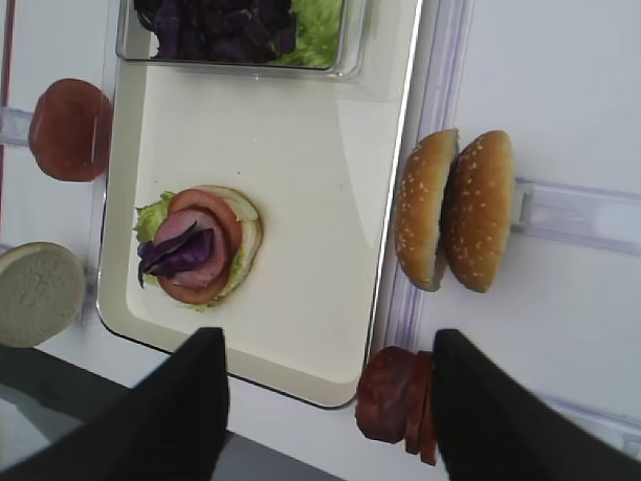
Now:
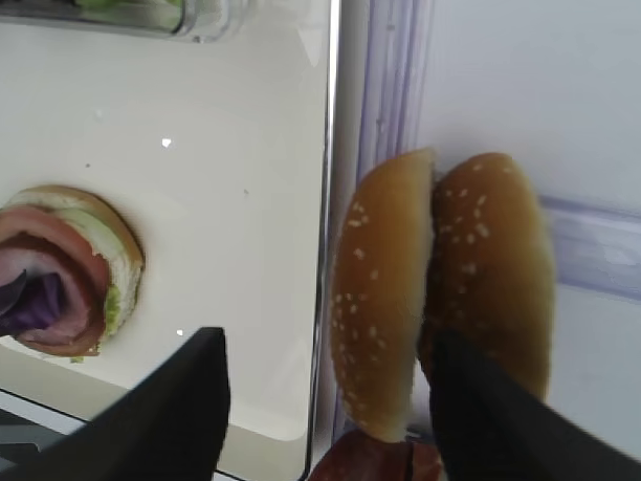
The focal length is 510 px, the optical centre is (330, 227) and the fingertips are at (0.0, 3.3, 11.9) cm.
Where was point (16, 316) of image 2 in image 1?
[181, 254]
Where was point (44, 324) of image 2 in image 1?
[196, 263]
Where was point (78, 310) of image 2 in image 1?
[218, 257]
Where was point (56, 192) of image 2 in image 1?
[216, 187]
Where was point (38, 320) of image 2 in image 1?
[195, 258]
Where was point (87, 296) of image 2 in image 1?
[226, 248]
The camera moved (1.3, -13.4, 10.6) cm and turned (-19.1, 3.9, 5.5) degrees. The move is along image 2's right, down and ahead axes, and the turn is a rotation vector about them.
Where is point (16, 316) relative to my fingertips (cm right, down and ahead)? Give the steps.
Same point in image 1: (181, 254)
Lens distortion: small
Without the rotation = (181, 254) rotated by (19.1, -3.9, -5.5) degrees = (131, 96)
Shift in y = 96 - 316 = -220 px
Pixels from centre = 96 - 227 = -131 px
Depth = (focal length * move down - pixels from centre * move ahead) / shift = (510 * (-13.4) - (-131) * 10.6) / (-220) = (-6834 - (-1388.6)) / (-220) = -5445.4 / (-220) = 24.8 cm
Right of the camera = (x - centre x) * depth / focal length = (16 - 330) * 24.8 / 510 = -15.3 cm
Down from the camera = (y - centre y) * depth / focal length = (316 - 227) * 24.8 / 510 = 4.3 cm
Offset = (right, down, depth) - fingertips = (-15.3, 4.3, 24.8) - (0.0, 3.3, 11.9) = (-15.3, 1.0, 12.9) cm
Would closing now pinch that exact spot? no
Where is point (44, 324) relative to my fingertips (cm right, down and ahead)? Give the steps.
Same point in image 1: (196, 263)
Lens distortion: small
Without the rotation = (196, 263) rotated by (19.1, -3.9, -5.5) degrees = (149, 104)
Shift in y = 104 - 324 = -220 px
Pixels from centre = 104 - 227 = -123 px
Depth = (focal length * move down - pixels from centre * move ahead) / shift = (510 * (-13.4) - (-123) * 10.6) / (-220) = (-6834 - (-1303.8)) / (-220) = -5530.2 / (-220) = 25.1 cm
Right of the camera ~ -13.9 cm
Down from the camera ~ 4.7 cm
Offset = (right, down, depth) - fingertips = (-13.9, 4.7, 25.1) - (0.0, 3.3, 11.9) = (-13.9, 1.4, 13.2) cm
Would closing now pinch that exact spot? no
